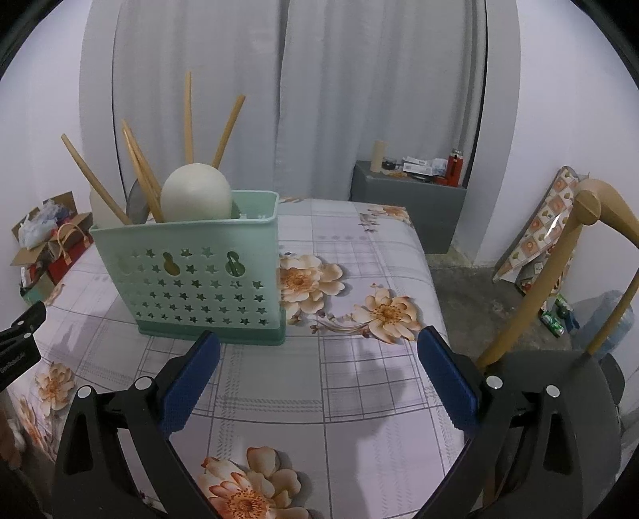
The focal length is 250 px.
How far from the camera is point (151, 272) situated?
0.180m

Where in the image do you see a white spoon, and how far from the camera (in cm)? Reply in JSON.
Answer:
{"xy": [197, 196], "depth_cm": 15.4}

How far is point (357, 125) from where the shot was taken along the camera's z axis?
1036 mm

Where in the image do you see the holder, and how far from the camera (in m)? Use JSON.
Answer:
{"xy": [192, 276], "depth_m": 0.185}

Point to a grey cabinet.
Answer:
[407,204]

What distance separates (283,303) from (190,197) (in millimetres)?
173

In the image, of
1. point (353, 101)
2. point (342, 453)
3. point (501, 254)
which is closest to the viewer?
point (342, 453)

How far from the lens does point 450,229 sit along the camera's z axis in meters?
1.149

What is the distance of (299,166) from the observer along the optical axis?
3.693 feet

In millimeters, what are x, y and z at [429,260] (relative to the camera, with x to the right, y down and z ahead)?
(596, -18, 1205)

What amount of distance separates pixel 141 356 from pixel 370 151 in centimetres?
127.8

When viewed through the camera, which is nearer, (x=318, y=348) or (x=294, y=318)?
(x=318, y=348)

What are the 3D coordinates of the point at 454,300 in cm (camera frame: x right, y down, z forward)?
(61.6, 16.4, 97.2)

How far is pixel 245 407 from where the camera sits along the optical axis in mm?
182

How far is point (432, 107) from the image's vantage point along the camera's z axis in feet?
3.398

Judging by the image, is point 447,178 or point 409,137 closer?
point 447,178

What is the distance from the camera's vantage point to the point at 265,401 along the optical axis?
0.189 m

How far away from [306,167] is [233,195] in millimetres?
1009

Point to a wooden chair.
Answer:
[556,270]

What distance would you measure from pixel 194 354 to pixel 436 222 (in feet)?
4.072

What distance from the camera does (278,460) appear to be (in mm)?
145
